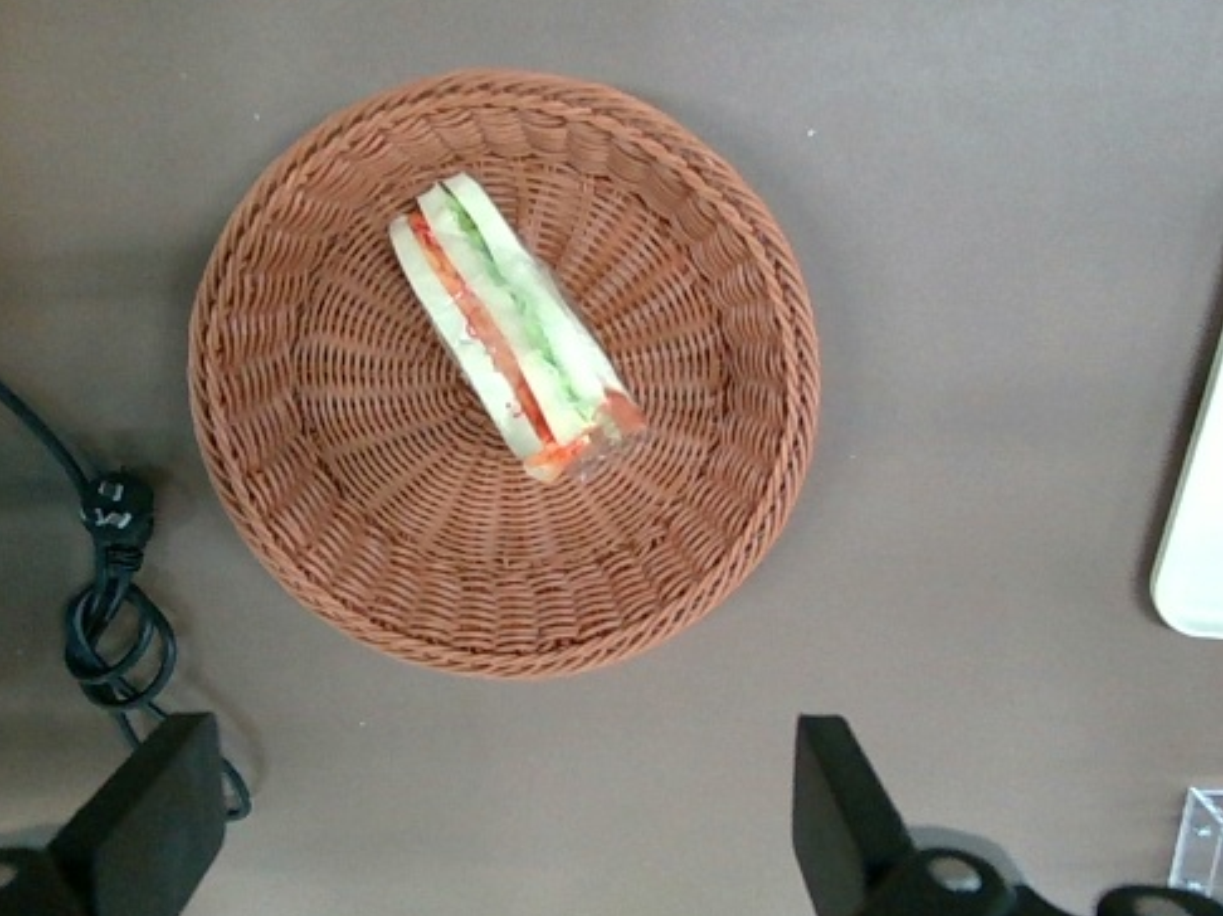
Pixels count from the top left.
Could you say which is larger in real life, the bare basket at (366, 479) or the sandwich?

the bare basket

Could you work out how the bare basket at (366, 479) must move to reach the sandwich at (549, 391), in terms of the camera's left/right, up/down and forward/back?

102 millimetres right; 43 millimetres up; 126 millimetres back

